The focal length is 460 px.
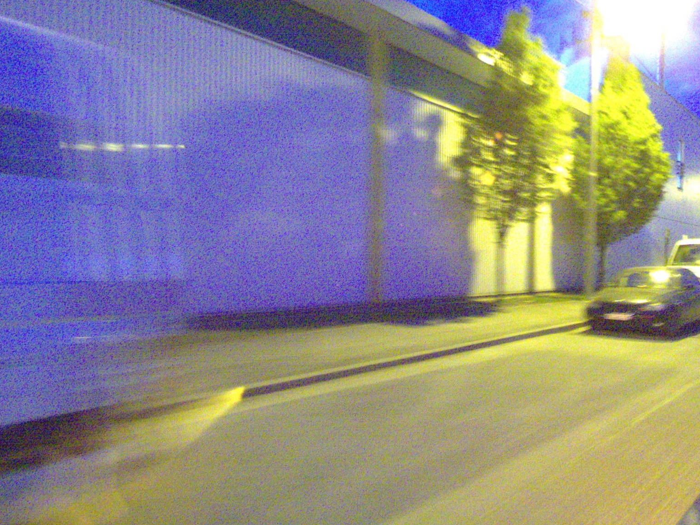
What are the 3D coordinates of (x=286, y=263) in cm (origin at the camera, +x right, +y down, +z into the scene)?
(-145, 1, 1038)

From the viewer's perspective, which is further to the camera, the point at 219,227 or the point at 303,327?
the point at 219,227

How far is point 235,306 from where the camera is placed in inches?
378

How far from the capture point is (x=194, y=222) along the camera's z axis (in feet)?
29.6

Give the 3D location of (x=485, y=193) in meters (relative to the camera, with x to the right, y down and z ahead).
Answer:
(3.83, -1.89, 12.79)

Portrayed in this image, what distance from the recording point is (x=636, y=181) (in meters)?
16.4

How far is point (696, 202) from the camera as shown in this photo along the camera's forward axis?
31515mm

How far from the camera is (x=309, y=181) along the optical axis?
1078 centimetres

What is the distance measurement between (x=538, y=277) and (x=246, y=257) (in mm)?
12403

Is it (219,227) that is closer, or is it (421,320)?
(219,227)

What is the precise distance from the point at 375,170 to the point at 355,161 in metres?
0.62

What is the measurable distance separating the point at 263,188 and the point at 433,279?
6.13 metres

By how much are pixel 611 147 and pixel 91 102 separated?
1858 cm

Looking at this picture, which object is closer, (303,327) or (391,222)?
(303,327)

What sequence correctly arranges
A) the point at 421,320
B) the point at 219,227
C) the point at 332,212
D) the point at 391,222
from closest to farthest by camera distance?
the point at 219,227
the point at 421,320
the point at 332,212
the point at 391,222

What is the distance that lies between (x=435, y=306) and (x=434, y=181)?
3.64 metres

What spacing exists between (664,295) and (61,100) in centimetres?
1076

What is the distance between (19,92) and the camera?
6.83 ft

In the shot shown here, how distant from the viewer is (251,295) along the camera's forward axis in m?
9.86

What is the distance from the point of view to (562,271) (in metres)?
18.9

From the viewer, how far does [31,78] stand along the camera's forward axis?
213 centimetres

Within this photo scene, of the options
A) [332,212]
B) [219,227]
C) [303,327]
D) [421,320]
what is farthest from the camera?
[332,212]

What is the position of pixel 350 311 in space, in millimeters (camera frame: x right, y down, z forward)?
(8, 1141, 11082)
